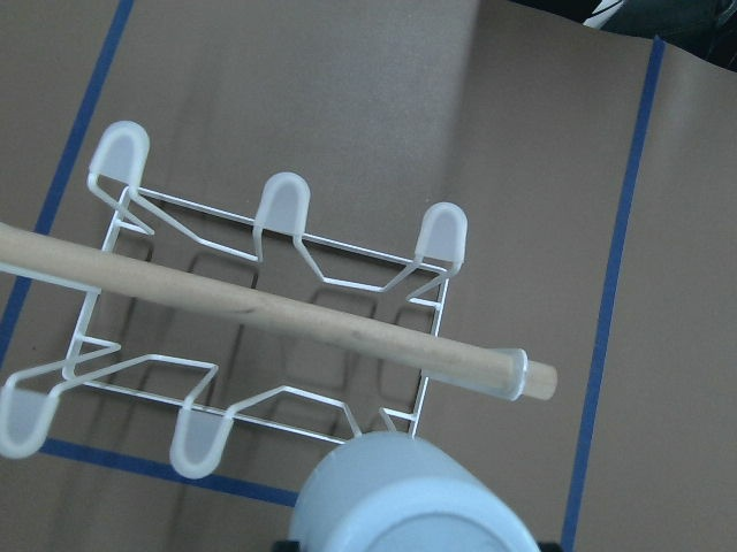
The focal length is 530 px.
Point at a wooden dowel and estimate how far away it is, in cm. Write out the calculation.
Pixel: (479, 368)
Edges: (251, 326), (260, 291)
Span in the image = sqrt((260 - 251)^2 + (326 - 291)^2) = 36 px
Real span ≈ 1.3 cm
Distance from the camera = focal length * real span / span in the image = 530 * 1.3 / 36 = 19.1 cm
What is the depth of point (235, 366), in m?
0.36
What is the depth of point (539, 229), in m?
0.40
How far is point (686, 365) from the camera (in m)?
0.40
